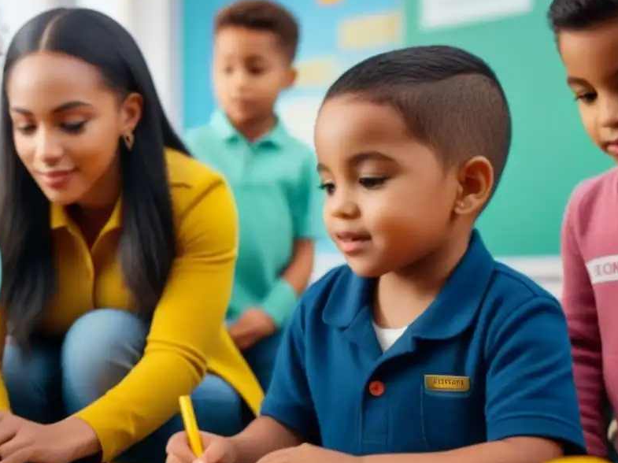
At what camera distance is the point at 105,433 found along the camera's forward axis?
117 centimetres

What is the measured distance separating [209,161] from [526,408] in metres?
1.47

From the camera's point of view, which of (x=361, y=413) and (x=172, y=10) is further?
(x=172, y=10)

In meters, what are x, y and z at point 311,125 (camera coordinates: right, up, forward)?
(0.01, 0.29, 2.80)

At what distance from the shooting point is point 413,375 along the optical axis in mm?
942

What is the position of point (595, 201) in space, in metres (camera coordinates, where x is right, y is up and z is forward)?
(0.31, 0.03, 1.15)

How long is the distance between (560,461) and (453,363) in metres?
0.28

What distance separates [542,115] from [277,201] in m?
0.72

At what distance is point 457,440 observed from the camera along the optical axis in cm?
94

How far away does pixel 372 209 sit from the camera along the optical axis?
3.05 ft

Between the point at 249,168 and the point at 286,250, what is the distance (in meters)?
0.19

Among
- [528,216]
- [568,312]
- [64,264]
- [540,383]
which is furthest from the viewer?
[528,216]

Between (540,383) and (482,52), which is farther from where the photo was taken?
(482,52)

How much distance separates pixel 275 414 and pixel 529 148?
1594mm

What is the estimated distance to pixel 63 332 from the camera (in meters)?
1.42

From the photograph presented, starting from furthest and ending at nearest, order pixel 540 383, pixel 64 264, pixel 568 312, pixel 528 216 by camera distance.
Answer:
pixel 528 216
pixel 64 264
pixel 568 312
pixel 540 383

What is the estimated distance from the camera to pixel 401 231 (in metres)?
0.93

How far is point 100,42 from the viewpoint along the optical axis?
1324 millimetres

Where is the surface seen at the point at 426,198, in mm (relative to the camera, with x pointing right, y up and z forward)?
(107, 30, 945)

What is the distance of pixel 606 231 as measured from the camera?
1.10m

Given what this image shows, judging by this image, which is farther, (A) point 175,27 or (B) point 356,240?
(A) point 175,27

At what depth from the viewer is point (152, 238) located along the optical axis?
134 centimetres

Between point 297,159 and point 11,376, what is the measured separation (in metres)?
0.97
